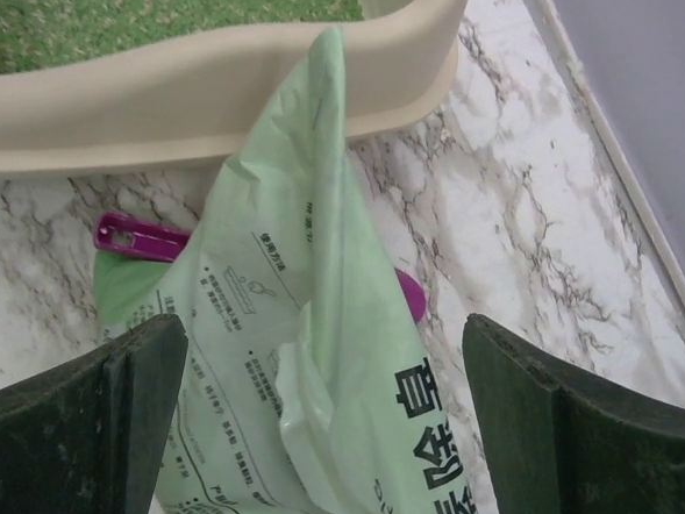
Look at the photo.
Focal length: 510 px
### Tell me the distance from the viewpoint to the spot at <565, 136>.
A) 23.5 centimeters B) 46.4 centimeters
B

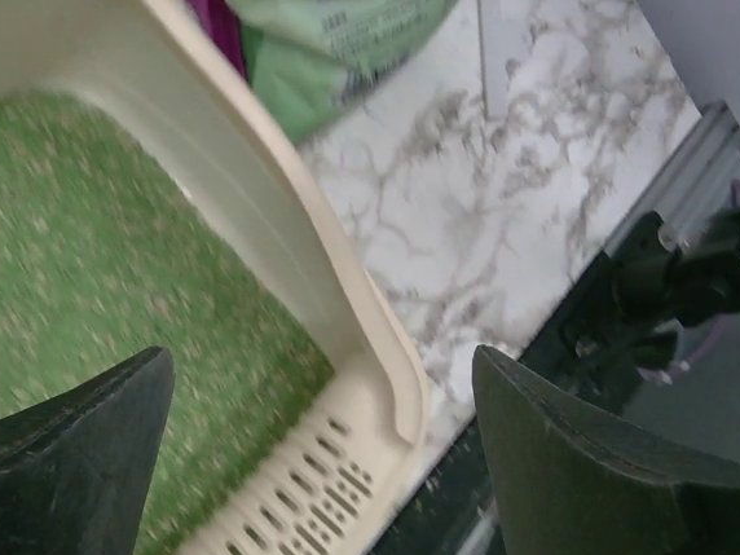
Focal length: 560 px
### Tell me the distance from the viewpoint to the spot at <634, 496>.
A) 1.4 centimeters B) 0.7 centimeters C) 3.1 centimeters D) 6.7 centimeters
D

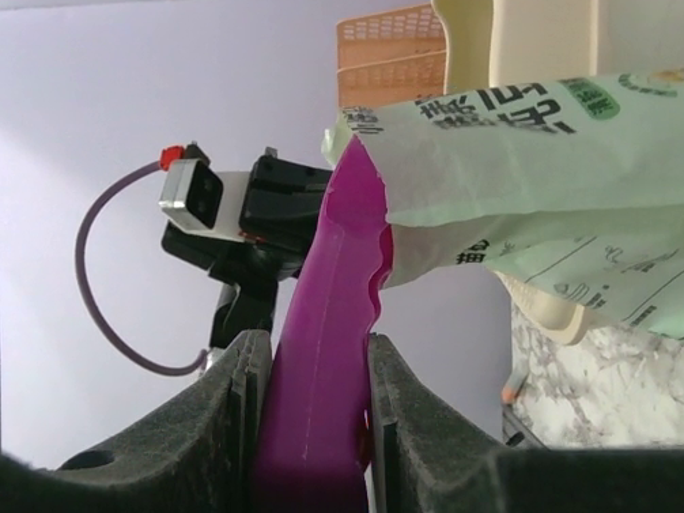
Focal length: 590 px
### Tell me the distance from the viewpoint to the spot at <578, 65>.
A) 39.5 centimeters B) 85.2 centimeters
A

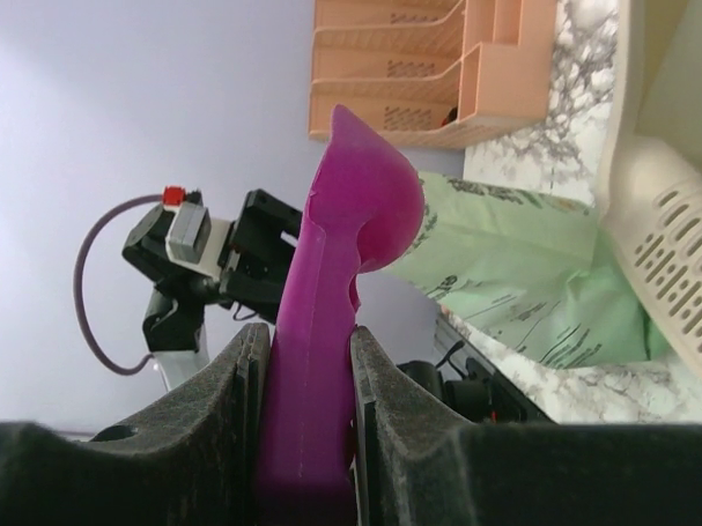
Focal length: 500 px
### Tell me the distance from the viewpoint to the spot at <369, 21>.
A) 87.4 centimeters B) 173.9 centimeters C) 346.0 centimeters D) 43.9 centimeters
A

